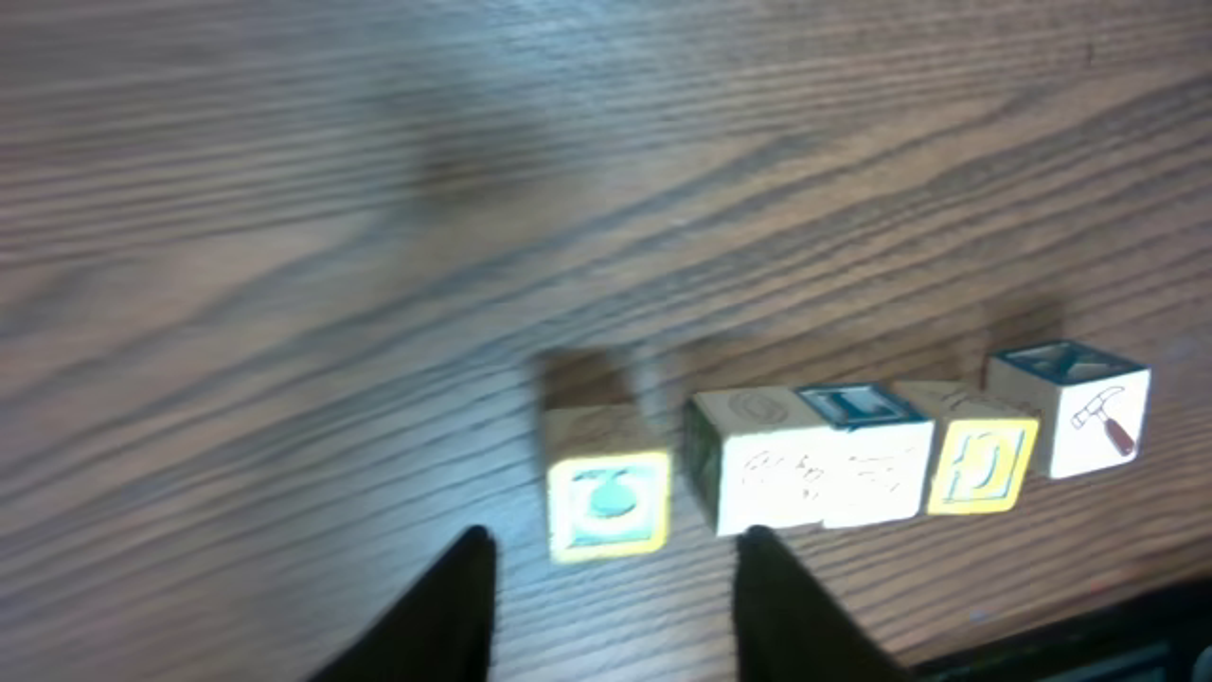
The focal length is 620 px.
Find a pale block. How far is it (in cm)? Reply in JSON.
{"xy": [987, 432], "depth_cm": 17.1}
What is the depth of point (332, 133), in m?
0.145
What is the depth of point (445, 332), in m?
0.165
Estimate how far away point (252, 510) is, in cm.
17.0
